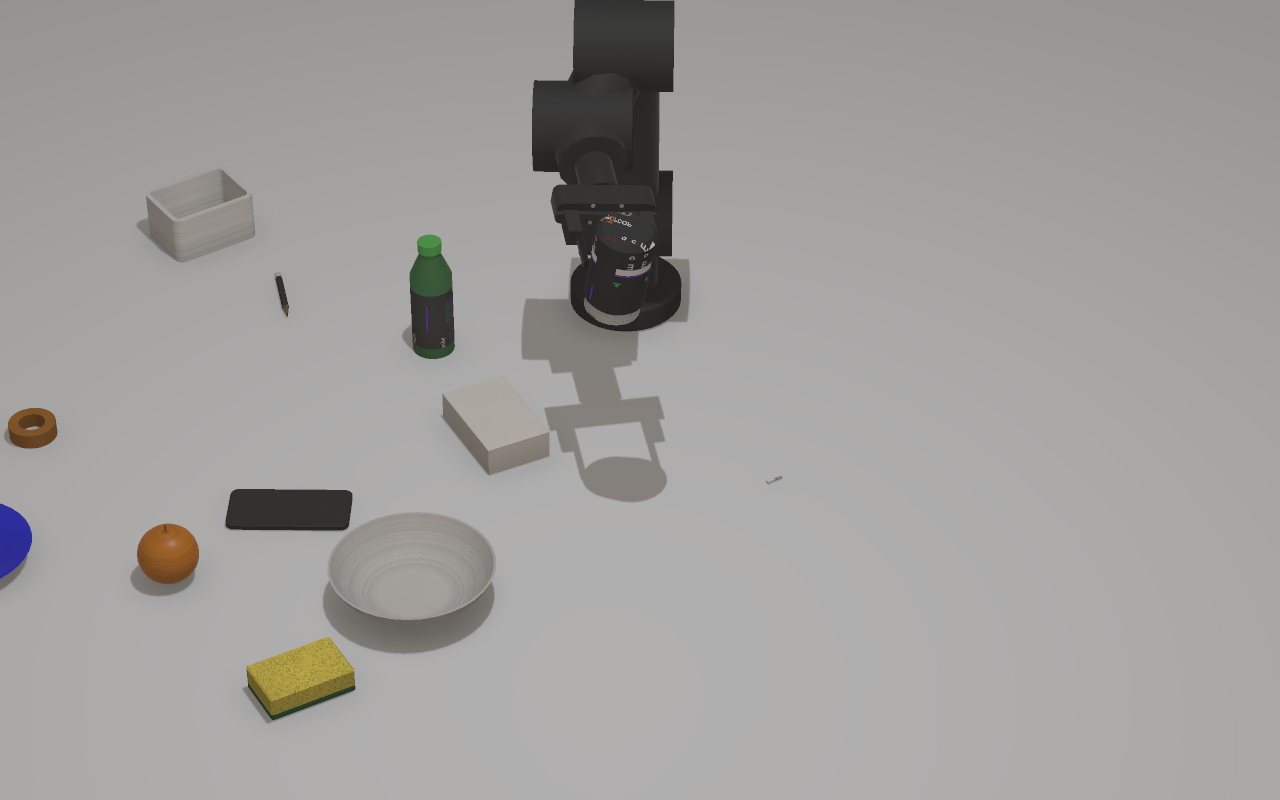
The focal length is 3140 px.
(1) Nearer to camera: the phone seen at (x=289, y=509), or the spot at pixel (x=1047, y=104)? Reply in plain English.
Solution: Pretty sure it's the phone seen at (x=289, y=509).
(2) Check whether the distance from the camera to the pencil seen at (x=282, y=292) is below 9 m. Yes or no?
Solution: Yes.
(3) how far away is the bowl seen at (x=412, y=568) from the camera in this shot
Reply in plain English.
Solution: Roughly 3.64 m.
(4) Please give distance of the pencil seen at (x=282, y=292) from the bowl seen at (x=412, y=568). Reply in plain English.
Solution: That's roughly 0.59 m.
